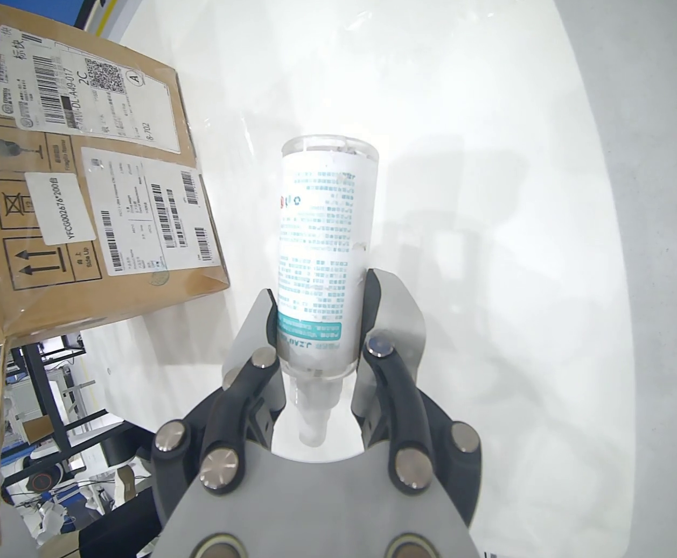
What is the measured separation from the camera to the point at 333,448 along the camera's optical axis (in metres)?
0.229

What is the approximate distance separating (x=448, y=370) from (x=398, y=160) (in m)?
0.131

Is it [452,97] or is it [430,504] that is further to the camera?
[452,97]

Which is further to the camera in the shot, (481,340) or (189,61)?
(189,61)

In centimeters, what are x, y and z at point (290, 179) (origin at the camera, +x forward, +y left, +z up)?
(8.8, 1.6, 3.3)

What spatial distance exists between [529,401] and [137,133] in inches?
13.84

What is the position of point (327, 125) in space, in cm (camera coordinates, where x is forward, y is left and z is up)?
(17.7, 0.8, 10.4)

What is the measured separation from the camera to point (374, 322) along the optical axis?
0.298 ft

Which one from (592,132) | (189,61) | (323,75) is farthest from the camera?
(189,61)

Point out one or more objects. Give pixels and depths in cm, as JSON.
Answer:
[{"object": "bottle", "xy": [323, 209], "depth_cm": 8.5}]

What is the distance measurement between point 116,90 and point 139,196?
0.103 metres

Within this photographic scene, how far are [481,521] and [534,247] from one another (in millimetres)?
175

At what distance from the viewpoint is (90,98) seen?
0.190 metres

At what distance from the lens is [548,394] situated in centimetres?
13.3

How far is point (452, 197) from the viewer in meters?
0.144

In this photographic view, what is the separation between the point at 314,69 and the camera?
17.4cm

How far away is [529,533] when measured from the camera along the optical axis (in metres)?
0.146

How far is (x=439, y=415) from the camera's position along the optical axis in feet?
0.234
